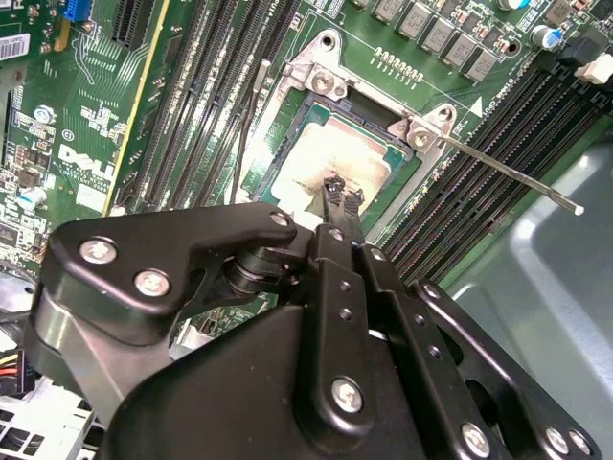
- Would the point at (101, 347) be farther from the viewpoint than the cpu at (330, 153)? Return JSON.
- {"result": false}
- Would the thin locking lever at (518, 176) be farther from the viewpoint than the point at (486, 109)? Return JSON.
- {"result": false}
- Would the point at (568, 417) be farther from the viewpoint than the point at (450, 84)? Return JSON.
- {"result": false}
- Would the point at (60, 356) be farther from the viewpoint than the point at (383, 69)? Return JSON.
- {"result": false}
- Estimate depth: the point at (520, 188). I need it in cm. Return JSON.
- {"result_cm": 16.8}
- Distance between the cpu at (330, 153) and the thin locking lever at (518, 176) please
I need it in cm. Return JSON.
- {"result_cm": 7.3}
